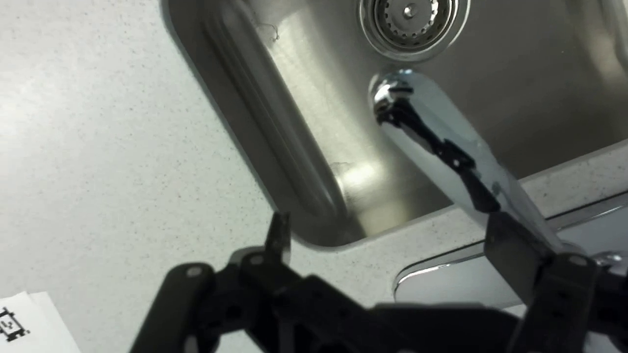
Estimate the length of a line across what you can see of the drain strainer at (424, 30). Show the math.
Real size ≈ 10.5 cm
Opposite edges: (364, 30), (460, 30)
Size in pixels = 460 - 364 = 96 px
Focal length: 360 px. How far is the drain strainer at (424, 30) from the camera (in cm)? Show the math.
Distance = focal length × real size / size in pixels = 360 × 10.5 / 96 = 39.4 cm
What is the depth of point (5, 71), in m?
0.307
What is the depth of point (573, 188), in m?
0.273
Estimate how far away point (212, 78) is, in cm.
32.1
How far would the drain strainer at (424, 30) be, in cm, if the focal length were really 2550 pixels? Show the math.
Distance = focal length × real size / size in pixels = 2550 × 10.5 / 96 = 278.9 cm
